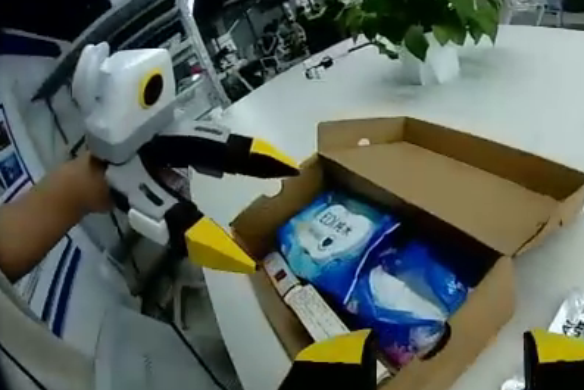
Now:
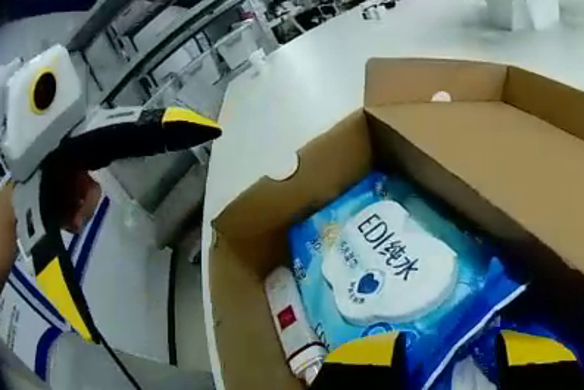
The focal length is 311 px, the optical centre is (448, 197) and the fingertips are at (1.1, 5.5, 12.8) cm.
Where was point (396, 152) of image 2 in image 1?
[339, 177]
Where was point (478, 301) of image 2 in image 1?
[378, 234]
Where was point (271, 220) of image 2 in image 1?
[266, 223]
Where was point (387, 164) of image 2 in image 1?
[334, 185]
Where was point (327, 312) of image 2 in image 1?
[304, 264]
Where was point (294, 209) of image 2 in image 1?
[279, 216]
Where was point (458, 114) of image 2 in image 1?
[375, 151]
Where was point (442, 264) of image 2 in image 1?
[363, 225]
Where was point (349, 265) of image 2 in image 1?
[316, 237]
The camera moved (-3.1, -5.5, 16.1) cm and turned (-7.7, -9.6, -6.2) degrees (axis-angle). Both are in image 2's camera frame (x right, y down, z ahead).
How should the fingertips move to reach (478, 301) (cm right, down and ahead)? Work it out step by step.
Same point in image 1: (378, 234)
Lens distortion: small
With the camera's turn undone = (378, 234) rotated by (7.7, 9.6, 6.2) degrees = (430, 187)
Disparity in y = 187 - 301 = -114 px
Pixels from centre = 187 - 197 = -10 px
Depth = (focal length × move down - pixels from centre × move ahead) / disparity = (311 × (-5.5) - (-10) × 16.1) / (-114) = (-1710.5 - (-161)) / (-114) = -1549.5 / (-114) = 13.6 cm
Right of the camera ≈ 1.3 cm
Down from the camera ≈ 4.8 cm
Offset = (right, down, depth) - fingertips = (1.3, 4.8, 13.6) - (1.1, 5.5, 12.8) = (0.2, -0.7, 0.8) cm
If I closed now, would that point be between the fingertips? maybe
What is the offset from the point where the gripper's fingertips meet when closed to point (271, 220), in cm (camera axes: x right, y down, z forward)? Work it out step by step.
Same point in image 1: (266, 223)
Lens distortion: too large to triangulate
Depth by eye ≈ 21.4 cm
Right of the camera ≈ -13.9 cm
Down from the camera ≈ 1.7 cm
Offset = (right, down, depth) - fingertips = (-13.9, 1.7, 21.4) - (1.1, 5.5, 12.8) = (-15.0, -3.8, 8.6) cm
If I closed now, would that point be between the fingertips? no
